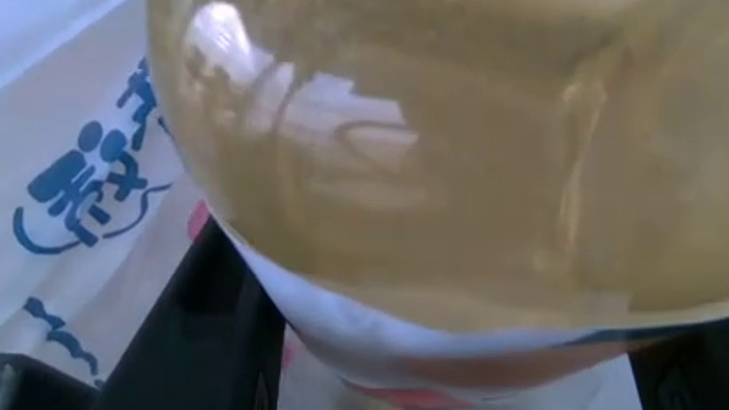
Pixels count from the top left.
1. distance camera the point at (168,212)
around 7.2 in
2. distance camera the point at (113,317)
around 6.8 in
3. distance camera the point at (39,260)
around 6.6 in
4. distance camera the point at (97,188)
around 6.9 in
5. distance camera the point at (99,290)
around 6.8 in
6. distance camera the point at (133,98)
around 6.8 in
